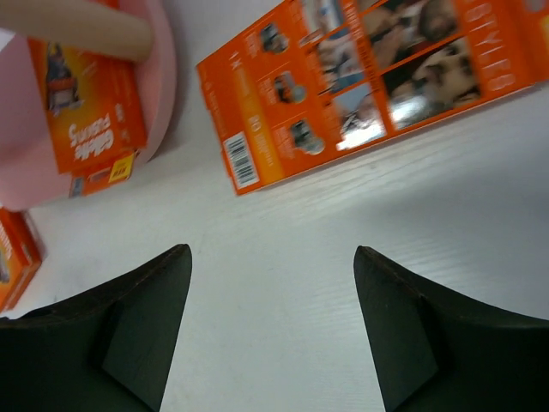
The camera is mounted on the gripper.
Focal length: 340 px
Left or right: where is the orange pack seen at 327,79 relative to the jaws?
right

From the tips of the fingers, how far forward along the approach axis is the orange pack seen at 327,79, in cm?
9

